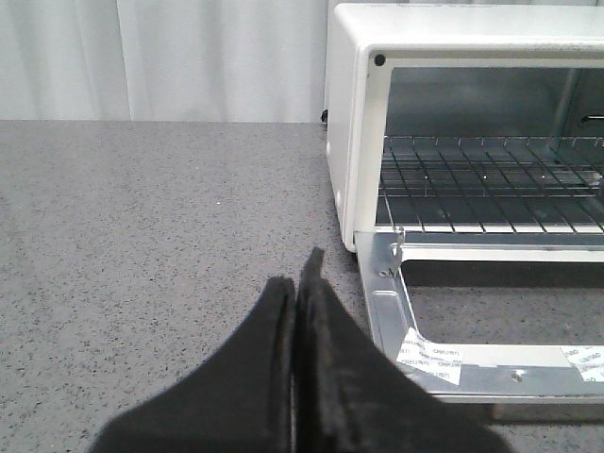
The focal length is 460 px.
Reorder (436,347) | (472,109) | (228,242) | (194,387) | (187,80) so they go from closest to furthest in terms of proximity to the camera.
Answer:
(194,387) < (436,347) < (228,242) < (472,109) < (187,80)

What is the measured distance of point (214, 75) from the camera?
72.5cm

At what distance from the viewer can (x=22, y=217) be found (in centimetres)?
49.7

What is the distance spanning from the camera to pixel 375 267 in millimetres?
362

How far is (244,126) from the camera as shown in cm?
74.5

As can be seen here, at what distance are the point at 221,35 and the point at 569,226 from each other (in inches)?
20.77

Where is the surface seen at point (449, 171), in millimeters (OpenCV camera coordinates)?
(177, -41, 560)

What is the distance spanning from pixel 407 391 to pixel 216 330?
0.31 metres

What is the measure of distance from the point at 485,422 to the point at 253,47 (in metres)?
0.59

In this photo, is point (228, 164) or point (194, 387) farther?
point (228, 164)

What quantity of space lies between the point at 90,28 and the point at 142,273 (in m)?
0.45

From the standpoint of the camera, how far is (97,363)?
328 mm

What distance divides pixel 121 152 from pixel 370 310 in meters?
0.47

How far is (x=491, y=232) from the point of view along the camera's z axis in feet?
1.36

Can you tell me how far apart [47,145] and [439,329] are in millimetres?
591

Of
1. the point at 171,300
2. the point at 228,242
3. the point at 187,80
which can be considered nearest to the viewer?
the point at 171,300

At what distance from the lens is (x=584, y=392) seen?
274mm

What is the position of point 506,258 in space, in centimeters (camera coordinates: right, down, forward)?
(16.6, 4.3, 38.0)

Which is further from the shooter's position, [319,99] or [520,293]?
[319,99]

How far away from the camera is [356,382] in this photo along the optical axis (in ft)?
0.23

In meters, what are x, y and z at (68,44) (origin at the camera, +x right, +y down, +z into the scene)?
(-0.350, -0.240, 0.697)

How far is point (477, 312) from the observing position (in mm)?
375

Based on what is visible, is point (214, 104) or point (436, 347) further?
point (214, 104)
